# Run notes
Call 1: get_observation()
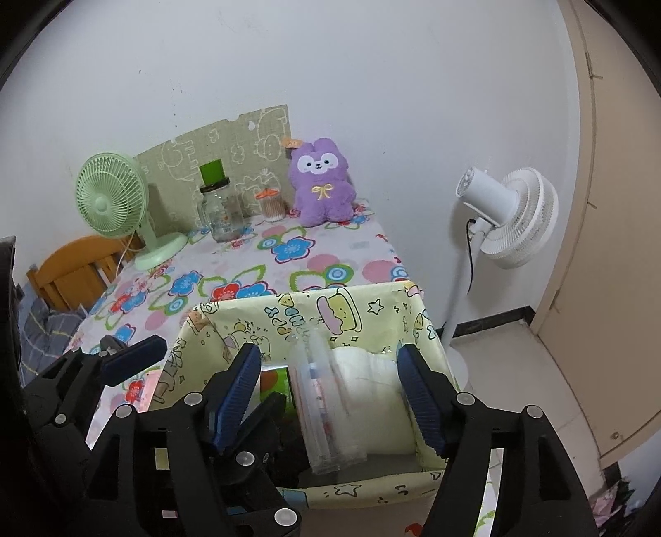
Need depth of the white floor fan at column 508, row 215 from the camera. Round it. 50 centimeters.
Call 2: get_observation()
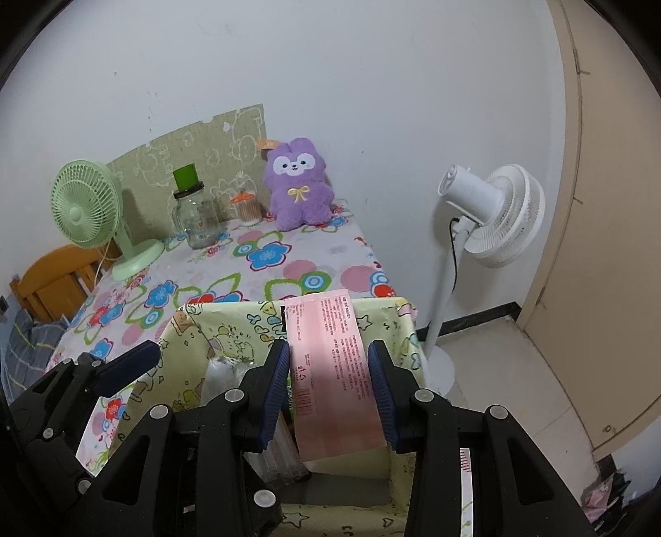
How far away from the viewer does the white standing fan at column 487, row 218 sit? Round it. 52 centimeters.
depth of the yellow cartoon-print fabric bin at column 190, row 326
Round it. 20 centimeters.
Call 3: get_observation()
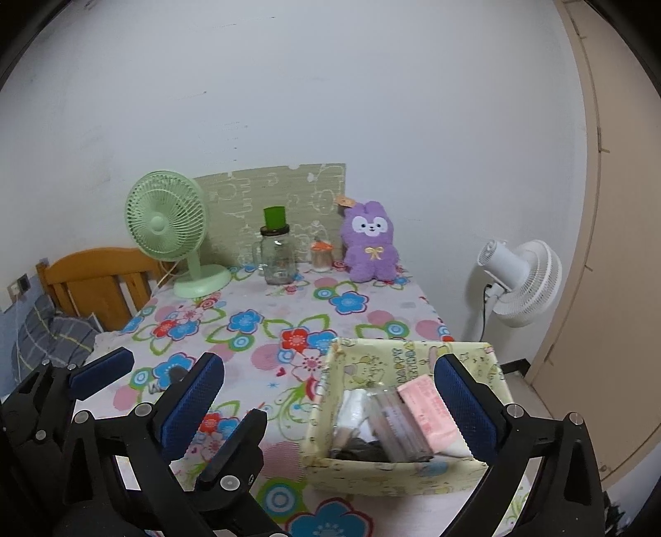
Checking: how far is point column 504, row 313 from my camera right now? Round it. 62 centimeters.
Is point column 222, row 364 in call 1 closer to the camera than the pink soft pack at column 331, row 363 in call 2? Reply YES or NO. NO.
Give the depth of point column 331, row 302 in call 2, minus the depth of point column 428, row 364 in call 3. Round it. -13 centimeters.
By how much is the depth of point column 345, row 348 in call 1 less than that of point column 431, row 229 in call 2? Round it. 54 centimeters.
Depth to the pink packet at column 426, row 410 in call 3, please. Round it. 23 centimeters.
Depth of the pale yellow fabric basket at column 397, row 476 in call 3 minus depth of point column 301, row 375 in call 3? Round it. -22 centimeters.
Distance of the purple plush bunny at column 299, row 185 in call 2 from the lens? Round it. 49 centimeters.
